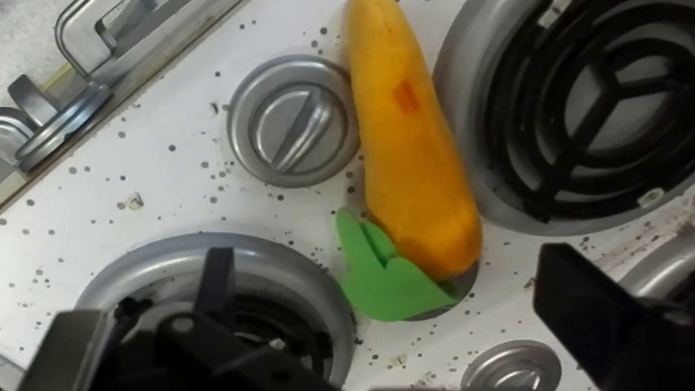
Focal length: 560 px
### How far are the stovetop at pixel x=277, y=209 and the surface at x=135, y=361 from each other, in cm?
about 14 centimeters

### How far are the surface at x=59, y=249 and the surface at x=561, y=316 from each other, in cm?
about 19 centimeters

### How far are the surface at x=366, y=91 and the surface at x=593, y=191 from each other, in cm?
about 11 centimeters

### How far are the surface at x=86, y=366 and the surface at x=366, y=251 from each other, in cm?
about 14 centimeters

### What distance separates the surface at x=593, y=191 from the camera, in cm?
about 24 centimeters

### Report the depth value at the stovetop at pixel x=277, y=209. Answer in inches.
about 9 inches

